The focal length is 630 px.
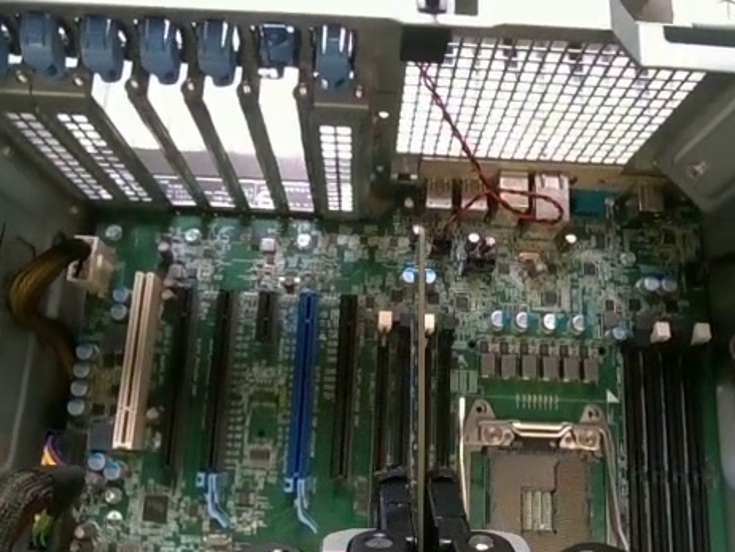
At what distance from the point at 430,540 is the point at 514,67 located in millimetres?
172

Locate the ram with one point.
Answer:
(419, 361)

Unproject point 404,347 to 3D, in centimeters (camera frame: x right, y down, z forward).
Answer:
(1.9, 3.6, 31.0)

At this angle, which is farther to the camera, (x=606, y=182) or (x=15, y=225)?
(x=606, y=182)

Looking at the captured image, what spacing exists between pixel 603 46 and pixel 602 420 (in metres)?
0.176

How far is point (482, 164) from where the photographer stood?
0.308m

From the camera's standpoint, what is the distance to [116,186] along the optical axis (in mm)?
307

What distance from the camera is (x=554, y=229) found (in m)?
0.321

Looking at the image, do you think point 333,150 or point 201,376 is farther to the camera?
point 201,376

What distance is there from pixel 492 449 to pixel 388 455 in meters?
0.050

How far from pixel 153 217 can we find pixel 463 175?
163mm

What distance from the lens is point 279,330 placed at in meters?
0.316

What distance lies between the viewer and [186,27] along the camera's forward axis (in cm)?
21.9

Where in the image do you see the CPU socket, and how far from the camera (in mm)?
[535,487], 293 mm

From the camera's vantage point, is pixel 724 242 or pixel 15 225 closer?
pixel 15 225

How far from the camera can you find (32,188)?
283 millimetres

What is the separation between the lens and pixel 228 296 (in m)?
0.313

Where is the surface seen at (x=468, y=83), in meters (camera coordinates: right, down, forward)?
(0.038, -0.073, 0.242)

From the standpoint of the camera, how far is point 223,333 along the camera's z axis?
30.7 cm
